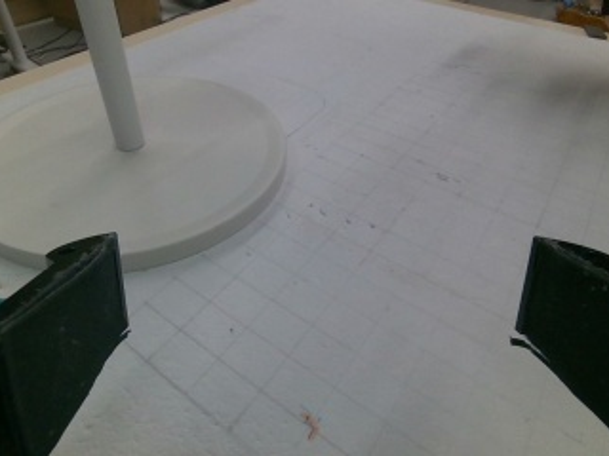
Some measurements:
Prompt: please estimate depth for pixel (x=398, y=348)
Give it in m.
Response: 0.190 meters.

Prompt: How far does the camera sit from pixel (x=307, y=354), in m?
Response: 0.183 meters.

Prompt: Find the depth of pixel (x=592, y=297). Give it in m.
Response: 0.077 meters.

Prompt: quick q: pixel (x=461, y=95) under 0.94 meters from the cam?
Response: Yes.

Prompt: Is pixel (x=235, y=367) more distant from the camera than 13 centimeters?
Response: Yes.

